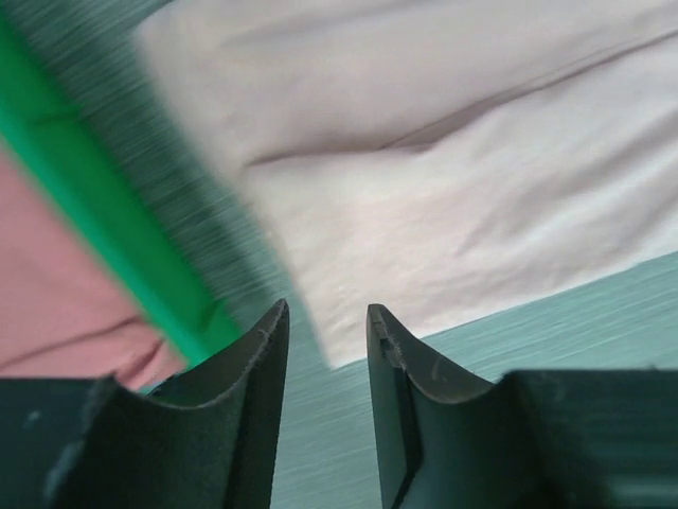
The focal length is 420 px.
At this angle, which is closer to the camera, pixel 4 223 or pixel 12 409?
pixel 12 409

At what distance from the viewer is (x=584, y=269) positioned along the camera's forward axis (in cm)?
24.2

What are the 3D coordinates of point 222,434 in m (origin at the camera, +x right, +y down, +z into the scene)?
(-0.016, 0.023, 0.055)

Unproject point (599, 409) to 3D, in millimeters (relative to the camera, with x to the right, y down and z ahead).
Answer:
(21, 12, 33)

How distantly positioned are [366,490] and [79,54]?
1.147 ft

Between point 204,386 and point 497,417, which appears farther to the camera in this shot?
point 204,386

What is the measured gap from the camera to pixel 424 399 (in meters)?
0.06

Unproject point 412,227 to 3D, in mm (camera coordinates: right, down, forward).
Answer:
(41, -17, 236)

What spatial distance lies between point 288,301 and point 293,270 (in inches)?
0.87

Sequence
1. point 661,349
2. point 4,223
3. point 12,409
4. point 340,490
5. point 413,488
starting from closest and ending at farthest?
point 12,409
point 413,488
point 4,223
point 661,349
point 340,490

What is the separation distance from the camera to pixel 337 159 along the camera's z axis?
0.721ft

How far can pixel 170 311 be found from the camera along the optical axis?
192 millimetres

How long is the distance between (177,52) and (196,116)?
3.0 cm

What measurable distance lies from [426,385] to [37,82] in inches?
8.76

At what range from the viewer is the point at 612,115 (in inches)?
8.16

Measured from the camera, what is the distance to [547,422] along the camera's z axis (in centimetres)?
3.2

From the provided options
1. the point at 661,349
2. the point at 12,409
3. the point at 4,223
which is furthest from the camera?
the point at 661,349

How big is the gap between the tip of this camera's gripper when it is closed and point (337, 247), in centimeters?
9.6

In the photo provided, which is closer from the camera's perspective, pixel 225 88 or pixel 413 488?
pixel 413 488

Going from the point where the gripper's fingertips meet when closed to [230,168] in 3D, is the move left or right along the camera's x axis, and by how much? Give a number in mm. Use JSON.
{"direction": "left", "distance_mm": 56}

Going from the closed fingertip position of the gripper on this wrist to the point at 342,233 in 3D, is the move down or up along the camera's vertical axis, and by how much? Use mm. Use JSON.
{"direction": "up", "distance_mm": 31}

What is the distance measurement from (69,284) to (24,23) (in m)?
0.13

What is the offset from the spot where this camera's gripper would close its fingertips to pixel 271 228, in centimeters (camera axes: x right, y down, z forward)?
(-3.6, -3.4, 8.8)

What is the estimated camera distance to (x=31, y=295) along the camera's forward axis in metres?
0.22

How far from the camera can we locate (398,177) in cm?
22.3

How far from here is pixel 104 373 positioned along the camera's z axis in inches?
9.27

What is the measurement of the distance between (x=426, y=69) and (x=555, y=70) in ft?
0.20
